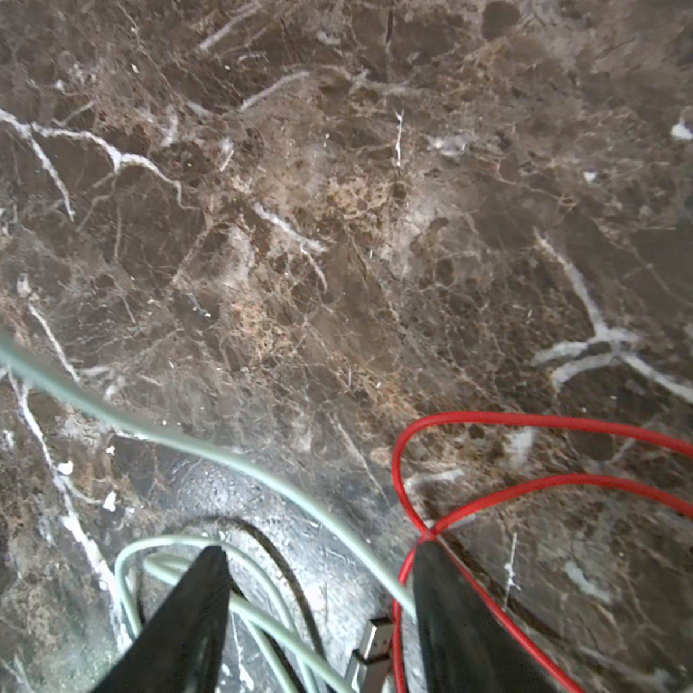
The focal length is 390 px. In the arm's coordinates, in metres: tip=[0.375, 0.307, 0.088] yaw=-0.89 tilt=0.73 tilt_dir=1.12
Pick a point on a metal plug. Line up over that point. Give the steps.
Metal plug: pixel (371, 644)
Spot straight below the gripper: (380, 502)
Offset right in the image ≈ -0.004 m
Offset up in the image ≈ -0.049 m
Image right, in the arm's axes = (cos(yaw), sin(yaw)) = (cos(-0.89), sin(-0.89)) = (0.629, -0.777)
Image up, in the arm's axes = (-sin(yaw), cos(yaw)) = (0.777, 0.629)
Move = offset right · image right + offset up · image up = -0.004 · (0.629, -0.777) + (-0.049) · (0.777, 0.629) = (-0.041, -0.028) m
Goal = tip + move = (0.375, 0.307) + (-0.041, -0.028) = (0.334, 0.279) m
Length of the move = √((-0.041)² + (-0.028)²) = 0.050 m
Lined up to begin with (within 0.02 m)? 0.050 ≥ 0.02, so no
